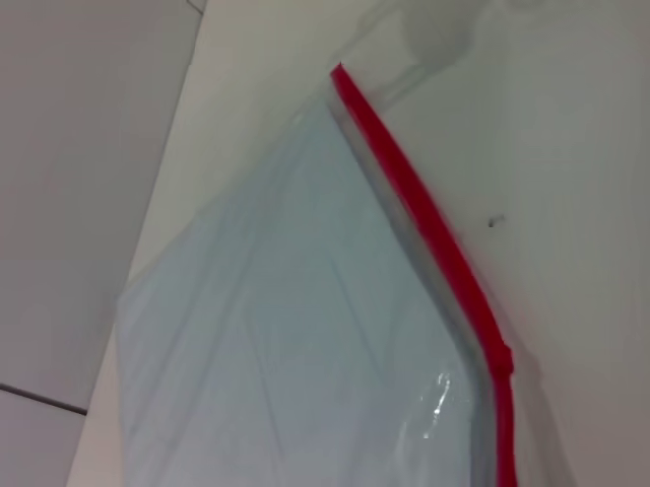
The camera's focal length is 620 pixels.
The zipper at (427,217) is at a depth of 28 cm.
As the crow flies, the surface at (429,231) to the bag at (295,335) is 8 cm.
From the viewpoint of this photo, the bag at (295,335) is 30 cm away.
From the lens, the surface at (154,220) is about 48 cm away.
The direct distance between the surface at (400,201) and the zipper at (427,217) works out to 2 cm.
The depth of the surface at (429,231) is 27 cm.
